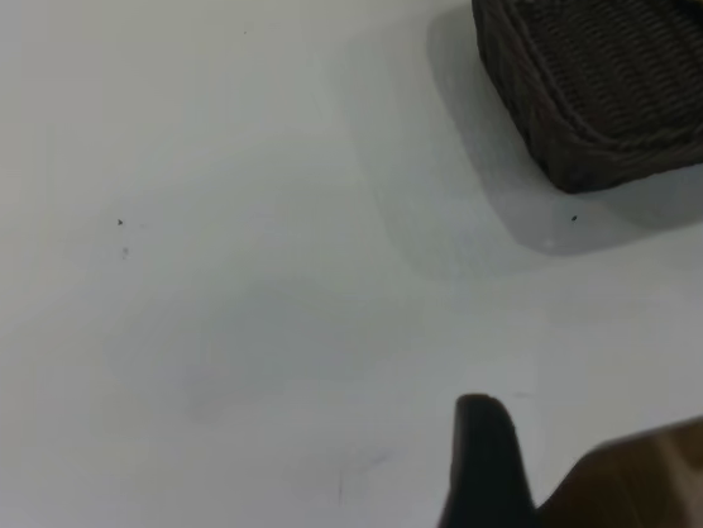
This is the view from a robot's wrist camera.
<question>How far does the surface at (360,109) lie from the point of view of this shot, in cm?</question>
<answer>52.0cm</answer>
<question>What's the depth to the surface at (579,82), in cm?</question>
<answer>51.4cm</answer>
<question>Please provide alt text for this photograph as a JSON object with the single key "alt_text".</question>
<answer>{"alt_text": "A pale, lightly marked surface with part of a dark woven basket at the upper right and blurred dark and brown shapes at the lower right."}</answer>
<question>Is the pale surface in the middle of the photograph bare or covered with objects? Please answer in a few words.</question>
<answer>Bare, apart from small marks</answer>
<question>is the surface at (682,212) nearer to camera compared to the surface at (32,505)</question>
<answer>nope</answer>
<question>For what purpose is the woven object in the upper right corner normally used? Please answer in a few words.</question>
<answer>Holding or storing items</answer>
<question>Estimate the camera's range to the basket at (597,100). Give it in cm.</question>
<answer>50.7cm</answer>
